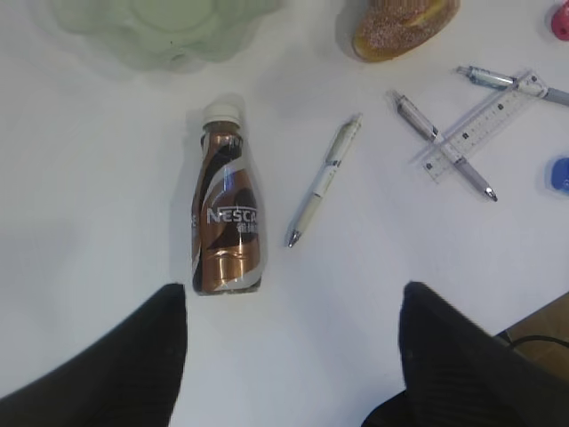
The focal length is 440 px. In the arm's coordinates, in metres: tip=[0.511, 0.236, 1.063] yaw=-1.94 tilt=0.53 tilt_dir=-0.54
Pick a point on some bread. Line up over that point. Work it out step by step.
Bread: pixel (396, 26)
Where the gripper would land: (259, 282)
Offset right in the picture: about 0.119 m
Offset up in the picture: about 0.232 m
Picture right, in the arm's axes = (cos(yaw), sin(yaw)) = (cos(-1.94), sin(-1.94)) = (-0.361, -0.933)
Picture up, in the arm's axes = (-sin(yaw), cos(yaw)) = (0.933, -0.361)
Move = offset right * picture right + offset up * picture up = 0.119 * (-0.361, -0.933) + 0.232 * (0.933, -0.361) = (0.173, -0.195) m
New position = tip + move = (0.511, 0.236) + (0.173, -0.195) = (0.684, 0.041) m
Distance to move = sqrt(0.173^2 + (-0.195)^2) = 0.261 m
Lined up already (within 0.02 m)? 0.261 >= 0.02, so no
